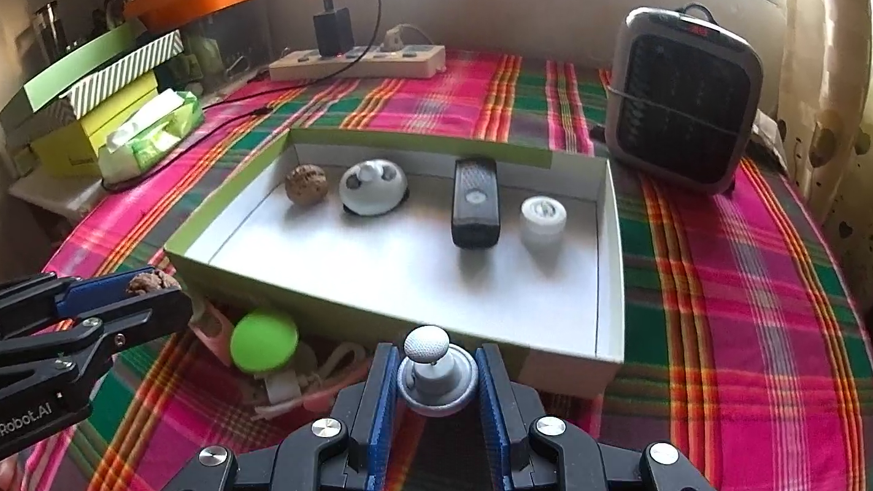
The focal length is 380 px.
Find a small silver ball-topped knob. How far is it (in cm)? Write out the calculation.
Pixel: (427, 342)
Edges: (404, 343), (449, 345)
Span in the image = √((449 − 404)² + (345 − 343)²) = 45 px
True span ≈ 1.2 cm
Depth = focal length × true span / span in the image = 380 × 1.2 / 45 = 10.1 cm
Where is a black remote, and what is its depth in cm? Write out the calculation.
Pixel: (474, 187)
Edges: (453, 203), (498, 203)
Span in the image = 498 − 453 = 45 px
True span ≈ 2.6 cm
Depth = focal length × true span / span in the image = 380 × 2.6 / 45 = 22.0 cm
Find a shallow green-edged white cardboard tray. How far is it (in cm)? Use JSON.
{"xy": [359, 278], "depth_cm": 20.6}
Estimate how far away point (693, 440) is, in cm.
12.8
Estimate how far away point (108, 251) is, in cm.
24.2
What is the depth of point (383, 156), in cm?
26.7
